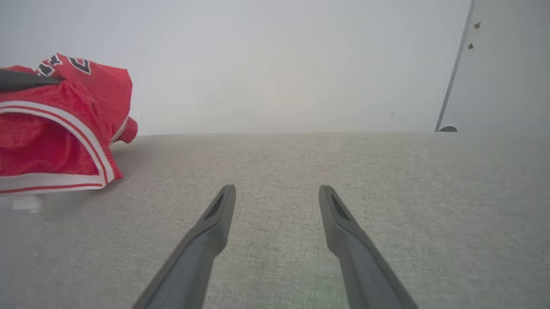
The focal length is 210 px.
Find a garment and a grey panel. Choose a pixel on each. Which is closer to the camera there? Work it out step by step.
Garment: at (56, 128), depth: about 22.7 cm
Grey panel: at (507, 64), depth: about 42.0 cm
Depths: 22.7 < 42.0
Answer: garment
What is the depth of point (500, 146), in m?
0.237
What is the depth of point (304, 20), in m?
0.424
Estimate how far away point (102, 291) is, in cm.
15.4
